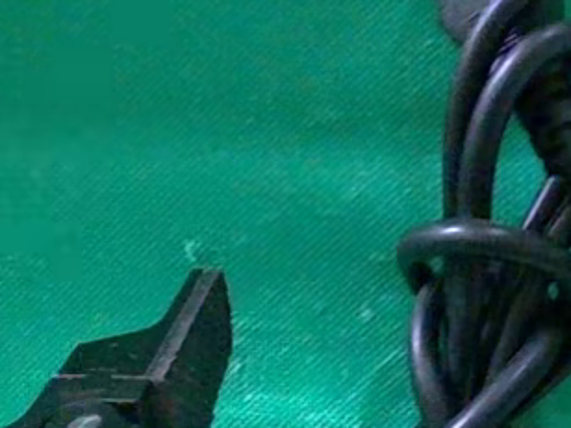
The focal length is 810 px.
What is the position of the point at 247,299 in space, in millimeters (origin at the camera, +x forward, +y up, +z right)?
(194, -20, -8)

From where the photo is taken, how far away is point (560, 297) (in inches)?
5.61

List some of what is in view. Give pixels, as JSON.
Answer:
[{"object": "power cord", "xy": [507, 289]}]

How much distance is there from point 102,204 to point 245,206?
0.03 metres

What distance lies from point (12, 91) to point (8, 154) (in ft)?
0.05

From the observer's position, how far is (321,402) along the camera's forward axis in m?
0.19

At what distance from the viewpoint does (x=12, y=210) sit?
0.677ft

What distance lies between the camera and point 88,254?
202 millimetres

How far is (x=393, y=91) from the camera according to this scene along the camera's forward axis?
0.18 m

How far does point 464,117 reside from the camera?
0.14 metres

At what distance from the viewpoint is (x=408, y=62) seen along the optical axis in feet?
0.58

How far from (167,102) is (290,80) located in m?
0.03

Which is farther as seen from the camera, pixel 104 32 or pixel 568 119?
pixel 104 32

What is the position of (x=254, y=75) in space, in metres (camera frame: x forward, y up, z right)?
(0.187, 0.031, -0.006)

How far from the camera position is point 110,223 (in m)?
0.20

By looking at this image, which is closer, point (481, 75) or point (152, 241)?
point (481, 75)

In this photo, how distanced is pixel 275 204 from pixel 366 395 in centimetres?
5.0

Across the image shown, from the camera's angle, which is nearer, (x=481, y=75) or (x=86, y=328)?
(x=481, y=75)
